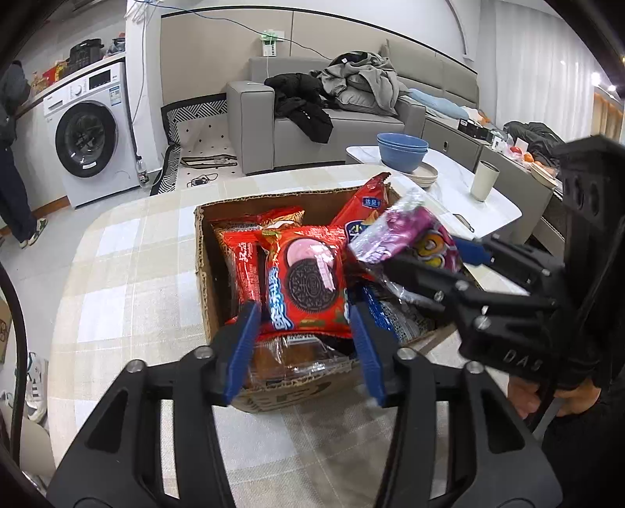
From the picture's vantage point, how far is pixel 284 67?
2.097 metres

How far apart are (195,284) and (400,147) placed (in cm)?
87.2

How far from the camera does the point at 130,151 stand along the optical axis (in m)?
1.524

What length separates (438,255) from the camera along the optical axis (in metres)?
0.173

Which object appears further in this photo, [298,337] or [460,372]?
[298,337]

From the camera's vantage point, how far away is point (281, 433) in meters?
0.214

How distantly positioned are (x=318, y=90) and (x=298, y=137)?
548 mm

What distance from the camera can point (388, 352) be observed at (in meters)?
0.083

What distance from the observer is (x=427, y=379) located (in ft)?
0.210

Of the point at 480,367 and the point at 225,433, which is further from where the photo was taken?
the point at 225,433

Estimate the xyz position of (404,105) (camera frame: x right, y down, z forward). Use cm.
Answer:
(109.1, -163.3, 218.6)

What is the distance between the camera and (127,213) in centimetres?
48.7

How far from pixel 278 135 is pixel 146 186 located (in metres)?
1.282

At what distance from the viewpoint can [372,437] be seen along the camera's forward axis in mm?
211

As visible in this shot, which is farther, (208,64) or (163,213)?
(208,64)

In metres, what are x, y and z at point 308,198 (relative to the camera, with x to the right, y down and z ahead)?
(0.002, -0.063, 0.283)

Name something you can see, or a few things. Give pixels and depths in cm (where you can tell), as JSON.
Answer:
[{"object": "cardboard box", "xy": [201, 250]}, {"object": "checked cloth", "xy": [129, 281], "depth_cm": 34.6}, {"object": "clear-wrapped pastry", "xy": [289, 358]}, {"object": "blue-and-red bag", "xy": [367, 207], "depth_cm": 23.7}, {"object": "red cookie packet", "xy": [307, 283]}]

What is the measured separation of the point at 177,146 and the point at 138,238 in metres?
2.473
